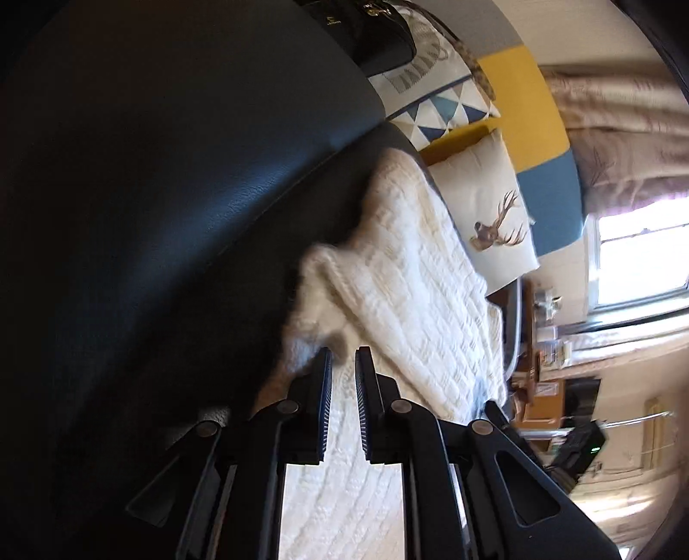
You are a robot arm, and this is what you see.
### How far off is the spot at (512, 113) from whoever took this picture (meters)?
Maybe 0.519 m.

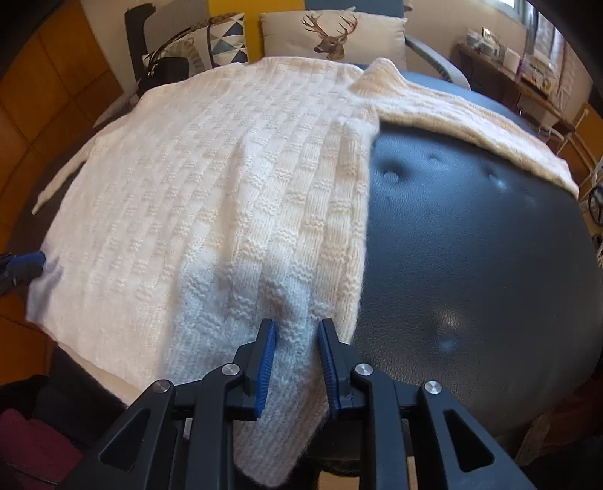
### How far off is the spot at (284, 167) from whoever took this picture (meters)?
Maybe 0.195 m.

